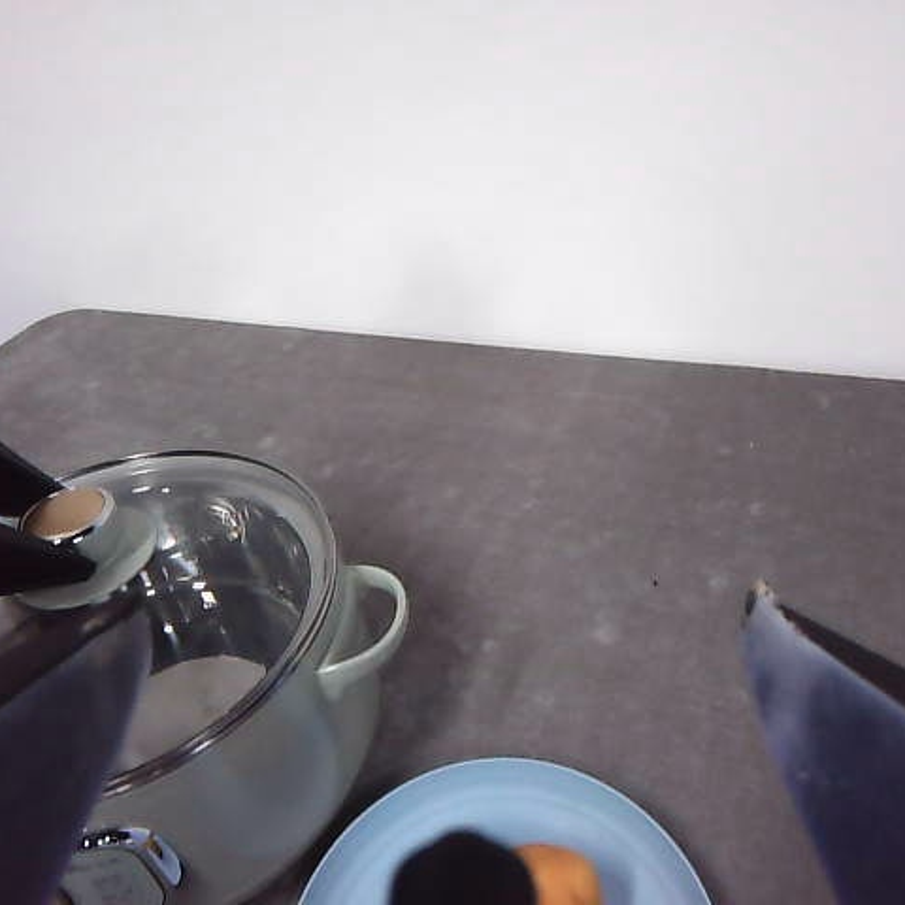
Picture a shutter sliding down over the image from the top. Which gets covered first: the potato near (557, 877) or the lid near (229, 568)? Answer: The lid
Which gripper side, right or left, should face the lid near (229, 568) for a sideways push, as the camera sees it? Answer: Left
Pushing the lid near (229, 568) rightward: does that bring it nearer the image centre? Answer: Yes
